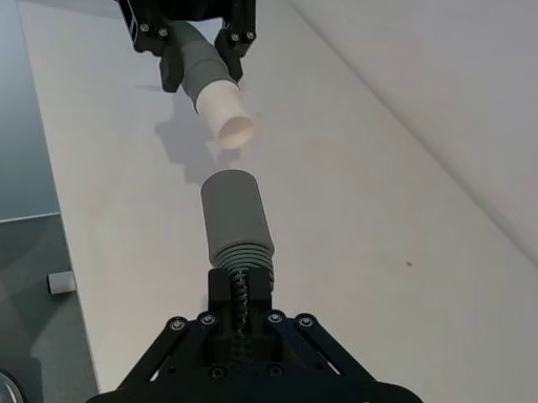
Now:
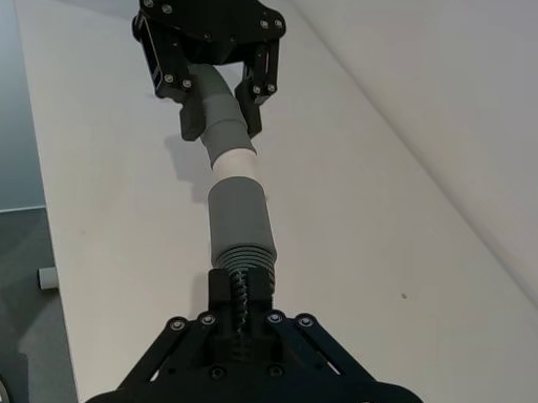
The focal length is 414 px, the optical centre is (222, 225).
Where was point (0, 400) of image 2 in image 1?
[15, 402]
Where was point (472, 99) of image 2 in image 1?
[465, 73]
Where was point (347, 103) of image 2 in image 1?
[344, 88]
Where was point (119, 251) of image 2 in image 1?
[127, 228]
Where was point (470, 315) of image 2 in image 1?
[474, 280]
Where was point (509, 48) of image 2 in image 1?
[497, 20]
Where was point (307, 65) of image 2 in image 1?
[303, 54]
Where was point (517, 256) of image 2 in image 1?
[519, 223]
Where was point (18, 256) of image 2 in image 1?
[28, 263]
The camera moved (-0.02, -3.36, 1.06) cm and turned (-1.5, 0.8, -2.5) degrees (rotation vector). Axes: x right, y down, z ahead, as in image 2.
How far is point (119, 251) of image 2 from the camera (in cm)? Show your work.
In image 1: (127, 228)
Lens distortion: small
Without the rotation = (127, 228) rotated by (1.5, -0.8, 2.5) degrees = (121, 213)
Parallax in y = 213 - 251 = -38 px
Pixels from centre = 213 - 225 = -12 px
Depth = (focal length * move down - pixels from centre * move ahead) / parallax = (414 * (-3.36) - (-12) * 1.06) / (-38) = (-1391.04 - (-12.72)) / (-38) = -1378.32 / (-38) = 36.3 cm
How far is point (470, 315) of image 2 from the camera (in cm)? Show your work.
In image 1: (474, 280)
Lens distortion: small
Without the rotation = (474, 280) rotated by (1.5, -0.8, 2.5) degrees = (463, 279)
Parallax in y = 279 - 315 = -36 px
Pixels from centre = 279 - 225 = 54 px
Depth = (focal length * move down - pixels from centre * move ahead) / parallax = (414 * (-3.36) - 54 * 1.06) / (-36) = (-1391.04 - 57.24) / (-36) = -1448.28 / (-36) = 40.2 cm
